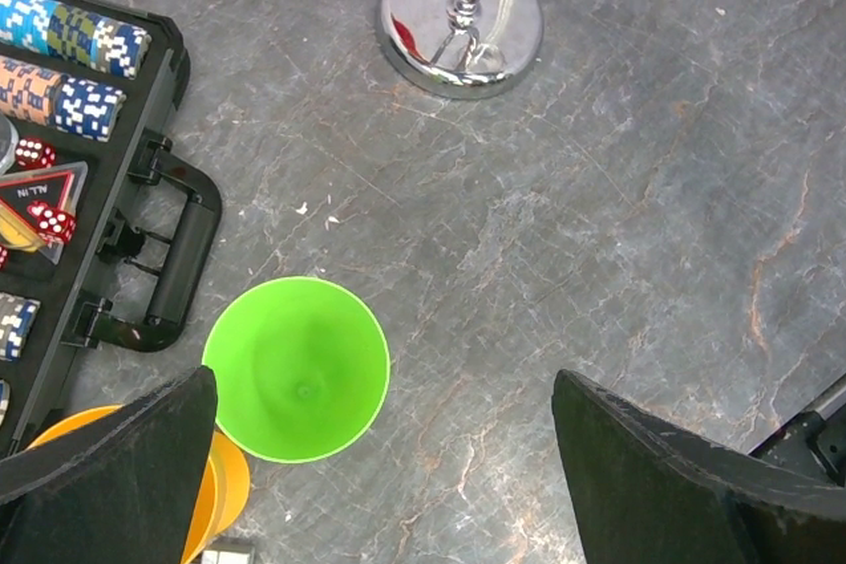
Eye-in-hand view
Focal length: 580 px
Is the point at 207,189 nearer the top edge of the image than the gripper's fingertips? Yes.
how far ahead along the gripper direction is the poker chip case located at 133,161 About 9.8 inches.
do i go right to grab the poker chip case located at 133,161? No.
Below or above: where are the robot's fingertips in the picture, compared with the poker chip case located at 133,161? Below.
